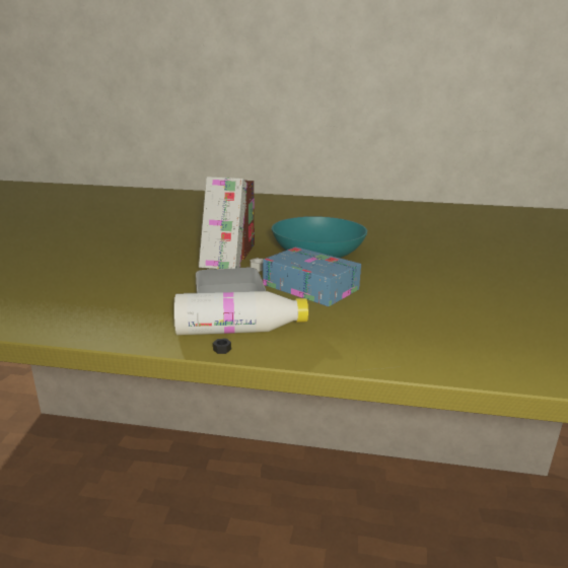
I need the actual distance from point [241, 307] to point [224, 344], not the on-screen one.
about 4.9 centimetres
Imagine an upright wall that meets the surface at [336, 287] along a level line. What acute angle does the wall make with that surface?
about 0 degrees
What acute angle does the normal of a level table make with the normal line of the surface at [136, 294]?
about 0 degrees
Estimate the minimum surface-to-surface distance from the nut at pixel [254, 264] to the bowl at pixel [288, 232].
about 4.4 centimetres
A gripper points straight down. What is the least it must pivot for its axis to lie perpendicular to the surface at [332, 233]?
about 47 degrees
